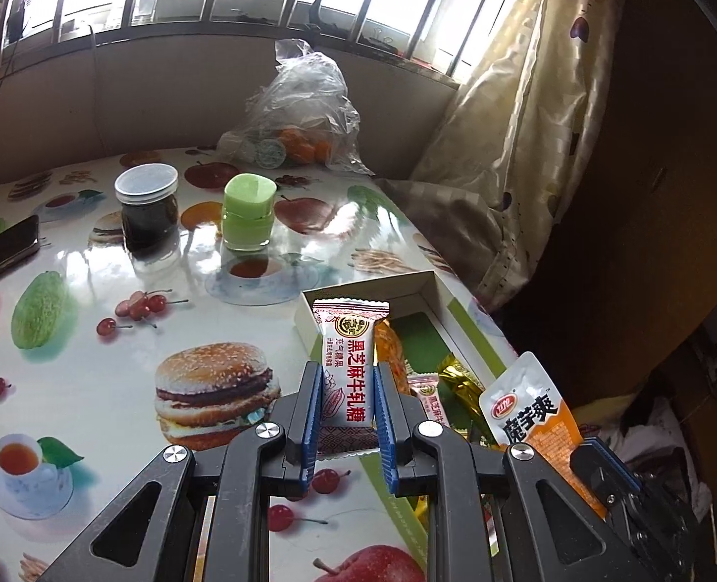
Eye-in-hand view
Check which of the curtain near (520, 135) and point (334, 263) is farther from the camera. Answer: curtain near (520, 135)
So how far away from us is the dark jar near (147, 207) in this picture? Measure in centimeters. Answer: 23.4
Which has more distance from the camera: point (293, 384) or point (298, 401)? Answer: point (293, 384)
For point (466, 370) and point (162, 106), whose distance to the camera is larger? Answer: point (162, 106)
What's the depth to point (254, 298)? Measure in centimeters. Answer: 25.9
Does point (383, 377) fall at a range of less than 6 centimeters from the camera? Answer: No
